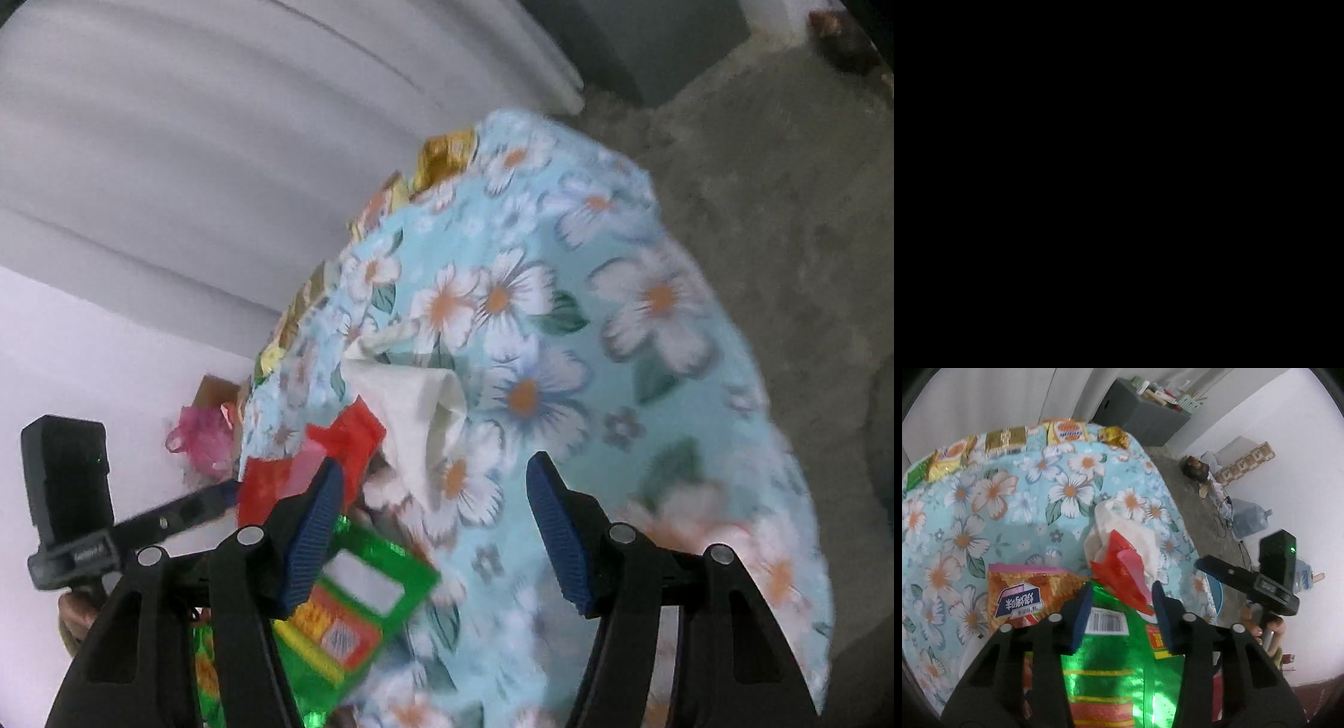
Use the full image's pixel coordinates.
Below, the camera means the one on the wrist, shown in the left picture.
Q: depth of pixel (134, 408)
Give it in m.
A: Around 1.095 metres
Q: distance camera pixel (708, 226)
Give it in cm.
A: Around 55.9 centimetres
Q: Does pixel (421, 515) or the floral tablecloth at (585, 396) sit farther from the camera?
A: Pixel (421, 515)
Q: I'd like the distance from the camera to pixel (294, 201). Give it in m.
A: Around 0.932 metres
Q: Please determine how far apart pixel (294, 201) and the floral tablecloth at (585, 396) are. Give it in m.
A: Around 1.046 metres
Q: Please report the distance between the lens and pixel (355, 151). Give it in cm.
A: Around 85.7 centimetres
